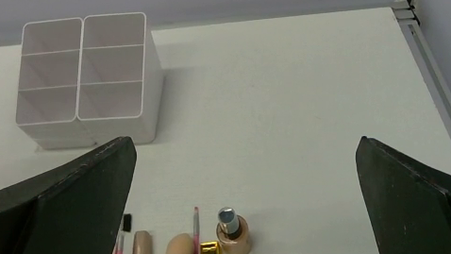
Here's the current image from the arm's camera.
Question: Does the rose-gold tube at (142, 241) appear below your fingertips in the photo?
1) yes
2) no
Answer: 1

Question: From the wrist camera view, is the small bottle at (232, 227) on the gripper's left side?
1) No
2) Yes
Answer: 2

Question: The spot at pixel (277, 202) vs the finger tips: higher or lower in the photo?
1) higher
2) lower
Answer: 2

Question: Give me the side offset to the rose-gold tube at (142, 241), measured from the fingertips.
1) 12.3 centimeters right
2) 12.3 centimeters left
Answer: 2

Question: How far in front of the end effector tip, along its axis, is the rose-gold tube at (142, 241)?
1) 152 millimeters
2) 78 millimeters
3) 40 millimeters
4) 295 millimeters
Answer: 2

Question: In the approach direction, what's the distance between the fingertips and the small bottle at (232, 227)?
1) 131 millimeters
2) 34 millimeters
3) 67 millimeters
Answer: 3

